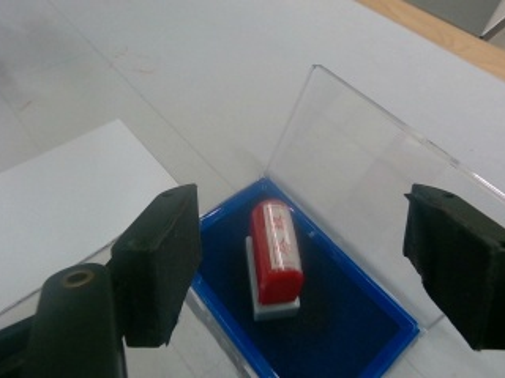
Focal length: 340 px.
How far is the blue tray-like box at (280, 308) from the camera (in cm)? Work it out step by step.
True size ~ 8.0 cm
Endpoints: (240, 350), (339, 248)
Size in the image = sqrt((339 - 240)**2 + (350 - 248)**2) = 142 px
Depth = focal length * true size / size in the image = 340 * 8.0 / 142 = 19.2 cm
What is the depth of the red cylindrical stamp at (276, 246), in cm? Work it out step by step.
True size ~ 4.9 cm
Endpoints: (271, 200), (282, 301)
Size in the image = sqrt((282 - 271)**2 + (301 - 200)**2) = 102 px
Depth = focal length * true size / size in the image = 340 * 4.9 / 102 = 16.3 cm
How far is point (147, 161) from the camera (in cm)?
26.0
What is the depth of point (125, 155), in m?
0.262
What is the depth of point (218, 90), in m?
0.314
